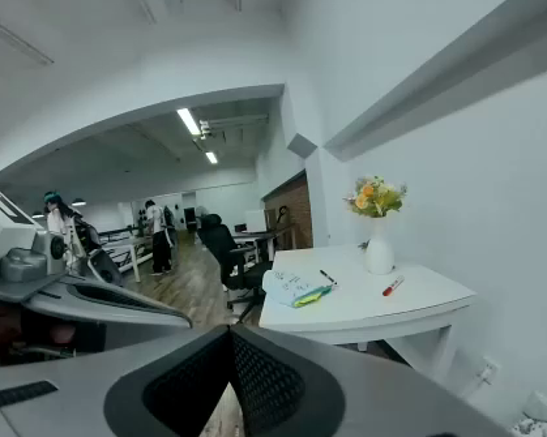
### Which is closest to the camera between point (239,257) and point (338,129)?
point (338,129)

### At what distance from the camera does point (252,82) appear? (Unit: m)
1.6 m

### Is the camera more than 3 m away from point (129,115)? Reply YES or NO.
NO

### Work out which of point (136,288) and point (163,165) is closer to the camera.
point (136,288)

